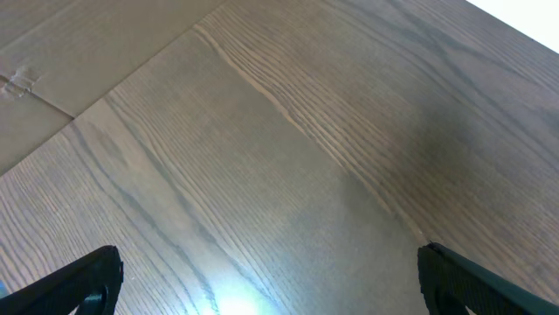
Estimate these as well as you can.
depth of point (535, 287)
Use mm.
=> I'd estimate 325 mm.
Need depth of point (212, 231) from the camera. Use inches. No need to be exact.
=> Its depth is about 15 in.
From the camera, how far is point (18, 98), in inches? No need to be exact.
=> Its depth is about 16 in.
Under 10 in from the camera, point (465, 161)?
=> Nope.
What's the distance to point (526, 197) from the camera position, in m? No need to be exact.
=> Close to 0.36 m.
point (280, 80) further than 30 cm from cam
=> Yep.
